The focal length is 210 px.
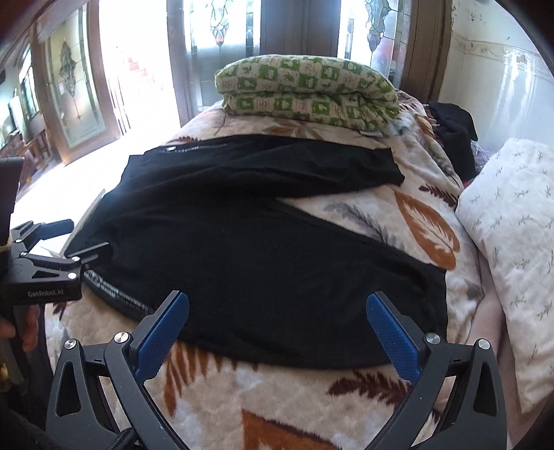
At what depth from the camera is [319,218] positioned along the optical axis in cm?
27.8

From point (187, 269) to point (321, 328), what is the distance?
15.4 centimetres

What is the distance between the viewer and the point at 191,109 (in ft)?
4.089

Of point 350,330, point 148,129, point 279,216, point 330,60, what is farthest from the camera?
point 148,129

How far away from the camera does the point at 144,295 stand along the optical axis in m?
0.195

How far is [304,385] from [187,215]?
0.786 feet

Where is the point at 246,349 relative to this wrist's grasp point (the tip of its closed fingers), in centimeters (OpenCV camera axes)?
(-2.7, 7.4, 4.6)

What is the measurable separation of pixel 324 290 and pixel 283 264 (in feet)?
0.176

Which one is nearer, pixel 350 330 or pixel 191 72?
pixel 350 330

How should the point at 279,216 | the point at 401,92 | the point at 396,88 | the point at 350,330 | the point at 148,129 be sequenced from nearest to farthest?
the point at 350,330
the point at 279,216
the point at 401,92
the point at 396,88
the point at 148,129

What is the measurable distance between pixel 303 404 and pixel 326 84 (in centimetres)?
56.6

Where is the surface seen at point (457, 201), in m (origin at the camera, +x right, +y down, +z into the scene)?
(0.374, -0.060, 0.314)

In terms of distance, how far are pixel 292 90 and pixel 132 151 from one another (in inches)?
56.61

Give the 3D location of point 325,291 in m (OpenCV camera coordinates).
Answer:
(0.053, 0.064, 0.213)

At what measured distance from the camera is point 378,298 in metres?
0.097

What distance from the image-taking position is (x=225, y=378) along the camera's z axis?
15.9cm

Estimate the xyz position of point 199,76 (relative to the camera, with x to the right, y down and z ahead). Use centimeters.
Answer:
(-48.7, -100.0, 105.1)

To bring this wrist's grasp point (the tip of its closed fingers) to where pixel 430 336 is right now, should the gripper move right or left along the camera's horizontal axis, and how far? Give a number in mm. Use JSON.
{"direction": "right", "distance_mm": 60}

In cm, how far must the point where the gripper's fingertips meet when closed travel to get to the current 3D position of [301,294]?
9.1

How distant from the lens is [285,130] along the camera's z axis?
437 mm

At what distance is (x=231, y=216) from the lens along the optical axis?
27.1 cm

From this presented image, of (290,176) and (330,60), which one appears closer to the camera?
(290,176)

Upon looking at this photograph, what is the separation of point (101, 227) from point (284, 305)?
11.07 inches

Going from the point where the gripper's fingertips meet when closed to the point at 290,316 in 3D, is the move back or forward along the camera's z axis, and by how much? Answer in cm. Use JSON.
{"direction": "forward", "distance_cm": 6.7}

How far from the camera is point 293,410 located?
14.0cm

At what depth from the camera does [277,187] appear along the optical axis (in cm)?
29.8

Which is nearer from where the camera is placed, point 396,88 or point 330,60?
point 330,60
